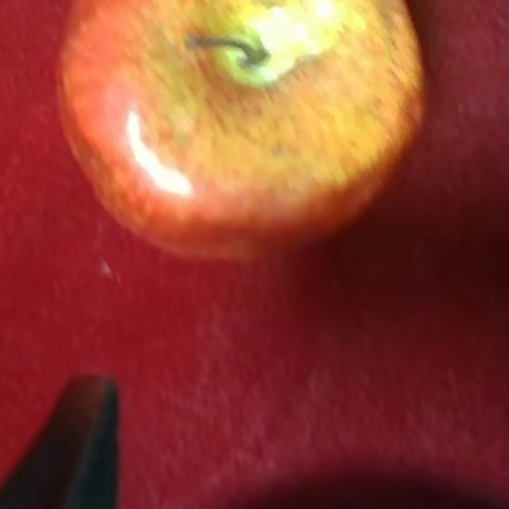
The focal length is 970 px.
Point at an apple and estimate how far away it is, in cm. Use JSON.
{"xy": [240, 84], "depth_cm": 17.3}
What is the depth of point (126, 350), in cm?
21.7
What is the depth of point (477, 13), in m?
0.235
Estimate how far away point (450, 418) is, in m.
0.213
